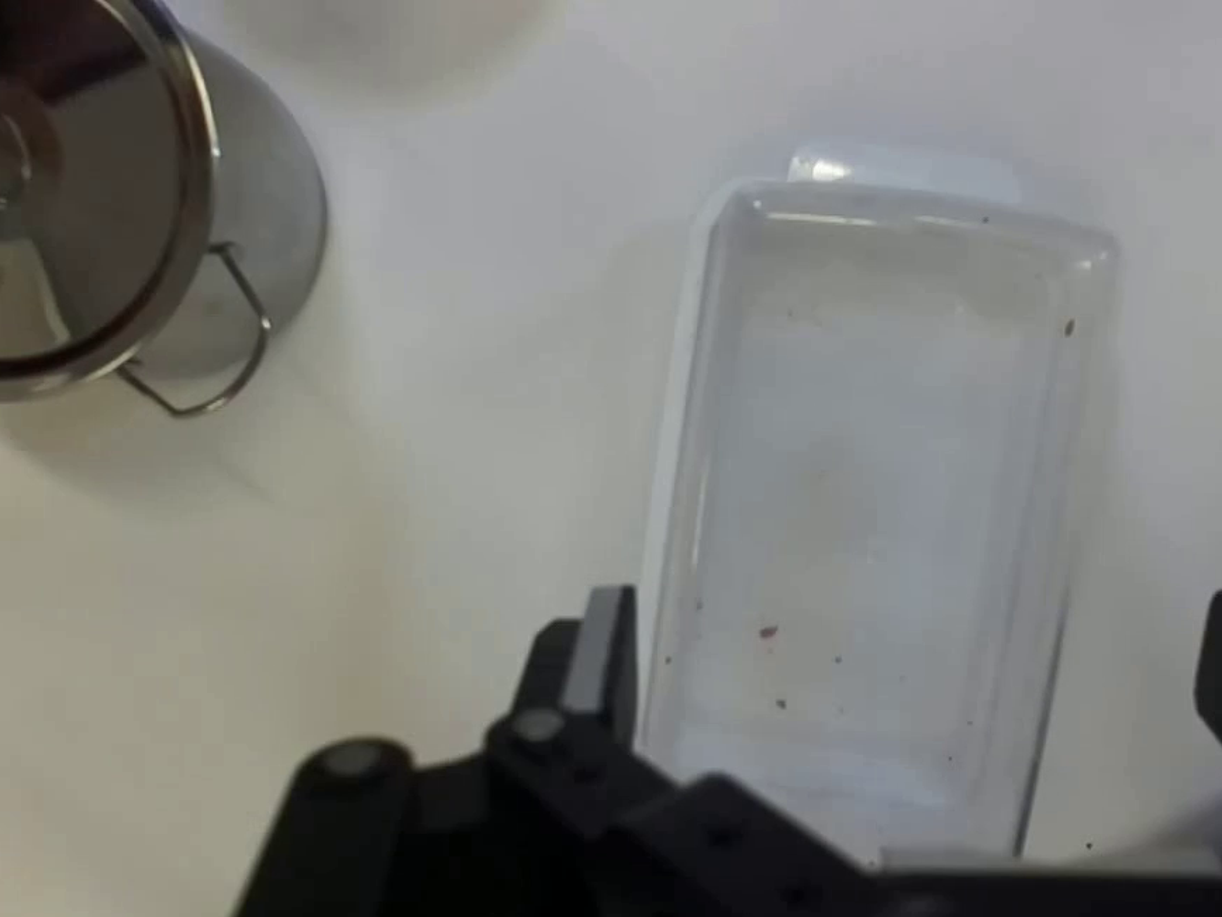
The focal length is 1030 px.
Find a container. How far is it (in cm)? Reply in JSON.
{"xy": [897, 304], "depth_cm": 26.6}
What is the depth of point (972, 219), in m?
0.264
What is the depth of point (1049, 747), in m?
0.275
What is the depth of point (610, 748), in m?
0.113
